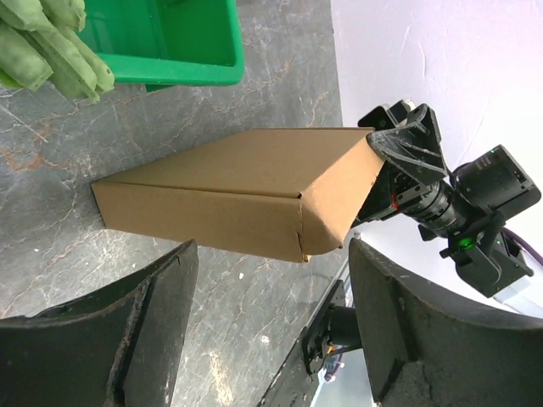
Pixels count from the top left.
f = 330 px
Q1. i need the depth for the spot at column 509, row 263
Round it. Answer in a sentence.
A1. It's 37 centimetres away.

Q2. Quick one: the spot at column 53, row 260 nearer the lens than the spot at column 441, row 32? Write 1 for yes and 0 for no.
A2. 1

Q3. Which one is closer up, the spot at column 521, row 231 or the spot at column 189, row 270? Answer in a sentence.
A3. That's the spot at column 189, row 270.

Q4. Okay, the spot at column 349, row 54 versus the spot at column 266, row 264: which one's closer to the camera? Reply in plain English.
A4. The spot at column 266, row 264, by the look of it.

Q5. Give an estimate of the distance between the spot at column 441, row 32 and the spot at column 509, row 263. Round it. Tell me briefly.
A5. Looks like 47 centimetres.

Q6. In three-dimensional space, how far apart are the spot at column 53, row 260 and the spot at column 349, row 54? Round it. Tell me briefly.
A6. Estimated: 68 centimetres.

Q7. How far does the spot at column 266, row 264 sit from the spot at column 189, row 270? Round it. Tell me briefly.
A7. Around 26 centimetres, point to point.

